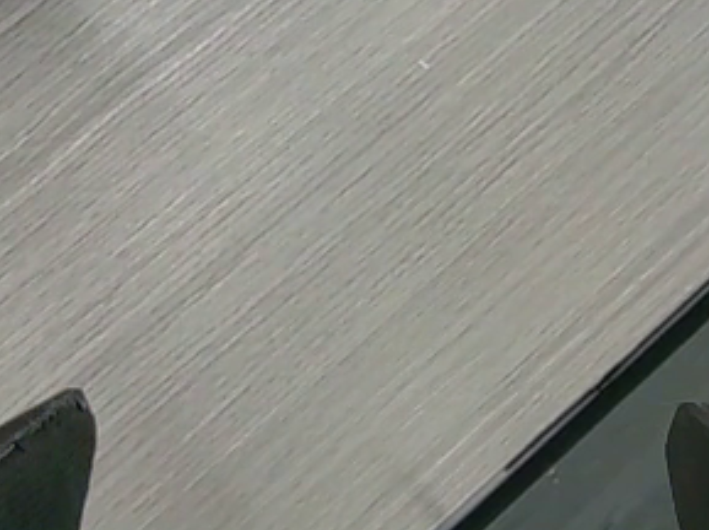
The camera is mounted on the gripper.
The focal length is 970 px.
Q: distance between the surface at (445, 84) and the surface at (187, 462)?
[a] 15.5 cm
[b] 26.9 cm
[a]
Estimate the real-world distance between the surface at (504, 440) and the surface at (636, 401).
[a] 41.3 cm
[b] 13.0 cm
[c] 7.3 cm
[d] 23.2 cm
[c]
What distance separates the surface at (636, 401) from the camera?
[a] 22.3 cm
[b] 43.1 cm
[b]
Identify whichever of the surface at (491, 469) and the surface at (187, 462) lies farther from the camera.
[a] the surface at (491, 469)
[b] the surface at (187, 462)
[a]
